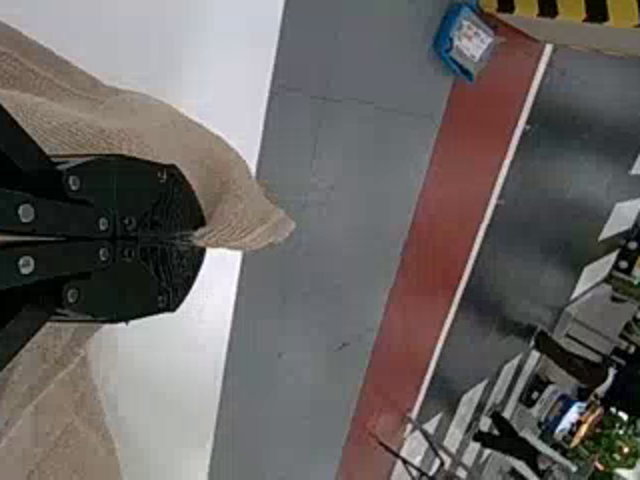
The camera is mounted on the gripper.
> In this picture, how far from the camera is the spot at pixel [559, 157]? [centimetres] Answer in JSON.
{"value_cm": 332.5}
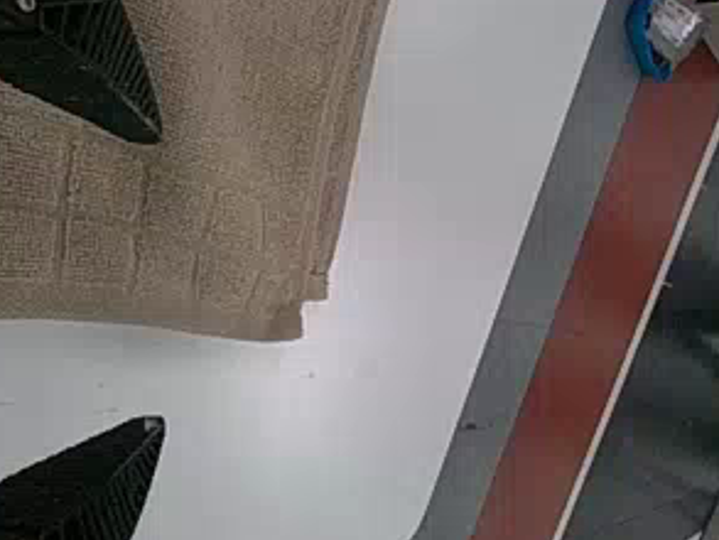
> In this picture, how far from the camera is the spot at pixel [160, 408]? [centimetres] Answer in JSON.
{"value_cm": 27.8}
